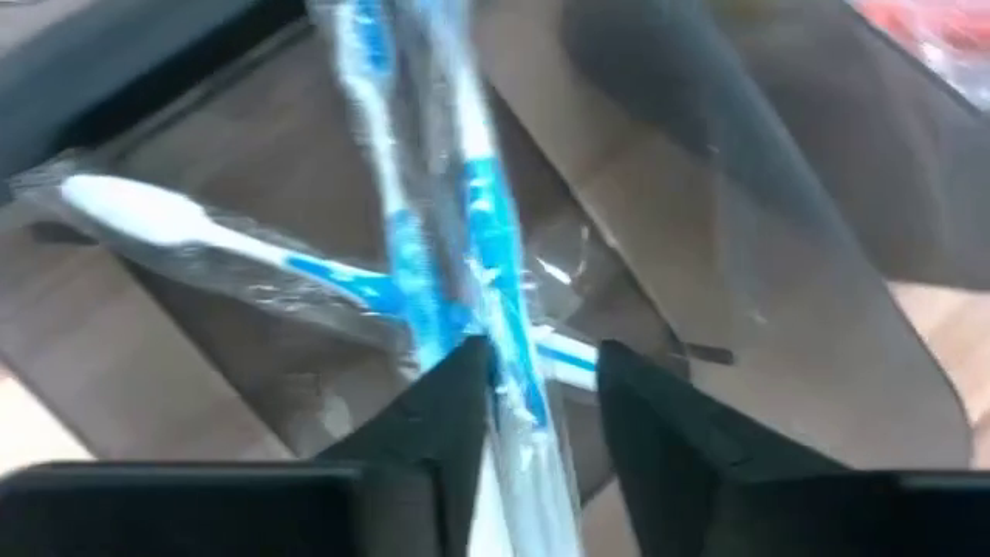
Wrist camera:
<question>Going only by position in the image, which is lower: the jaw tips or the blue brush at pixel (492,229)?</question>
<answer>the jaw tips</answer>
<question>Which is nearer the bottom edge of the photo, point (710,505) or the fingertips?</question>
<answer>point (710,505)</answer>
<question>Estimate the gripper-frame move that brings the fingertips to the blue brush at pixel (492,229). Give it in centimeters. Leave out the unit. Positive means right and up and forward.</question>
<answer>[-1.2, 2.7, 2.0]</answer>
